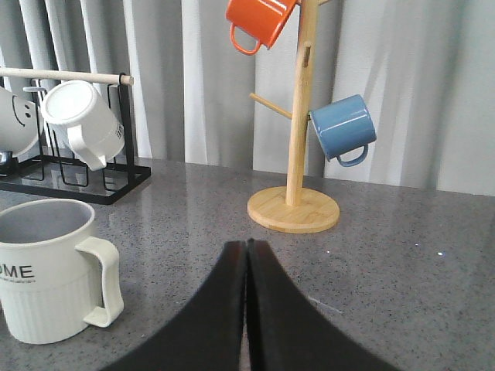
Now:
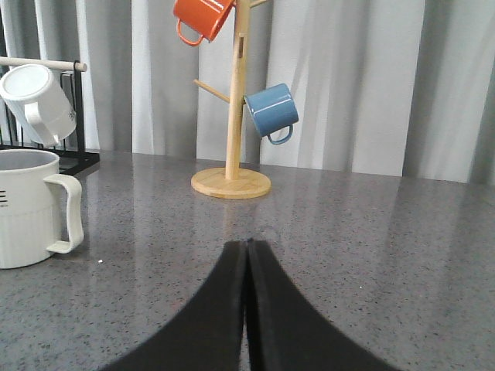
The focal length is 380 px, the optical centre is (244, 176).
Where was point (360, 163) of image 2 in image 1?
[447, 179]
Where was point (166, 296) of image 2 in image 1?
out of view
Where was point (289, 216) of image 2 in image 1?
[365, 263]
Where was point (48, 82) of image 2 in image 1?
[92, 101]
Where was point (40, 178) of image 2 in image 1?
[72, 247]
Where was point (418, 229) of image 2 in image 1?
out of view
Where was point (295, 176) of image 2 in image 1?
[367, 197]
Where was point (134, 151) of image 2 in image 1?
[187, 161]
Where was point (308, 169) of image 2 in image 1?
[382, 185]
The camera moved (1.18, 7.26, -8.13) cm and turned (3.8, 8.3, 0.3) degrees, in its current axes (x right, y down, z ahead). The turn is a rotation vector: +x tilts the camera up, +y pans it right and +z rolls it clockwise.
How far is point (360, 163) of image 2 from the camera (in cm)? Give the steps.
In image 1: (447, 179)
Lens distortion: small
With the camera's turn undone = (447, 179) rotated by (-3.8, -8.3, -0.3) degrees = (381, 202)
Parallax in y = 202 - 163 = 39 px
Pixels from centre = 202 - 176 = 26 px
Depth = (focal length × move down - pixels from centre × move ahead) / parallax = (380 × 7.26 - 26 × (-8.13)) / 39 = (2758.8 - (-211.38)) / 39 = 2970.18 / 39 = 76.2 cm
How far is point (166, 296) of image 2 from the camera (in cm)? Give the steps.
In image 1: out of view, so can't triangulate
Depth by eye ≈ 33.9 cm
